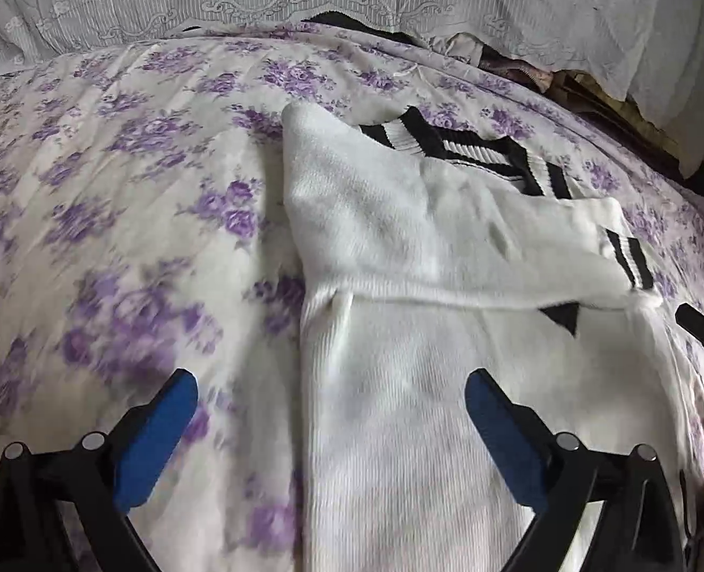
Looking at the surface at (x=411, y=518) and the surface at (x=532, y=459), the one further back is the surface at (x=411, y=518).
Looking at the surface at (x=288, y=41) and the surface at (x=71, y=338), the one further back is the surface at (x=288, y=41).
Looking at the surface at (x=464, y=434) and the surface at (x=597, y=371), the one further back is the surface at (x=597, y=371).
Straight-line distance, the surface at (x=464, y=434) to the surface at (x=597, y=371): 11.7 cm.
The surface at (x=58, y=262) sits 12.6 cm from the camera.
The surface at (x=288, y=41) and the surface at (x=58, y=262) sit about 38.0 cm from each other.
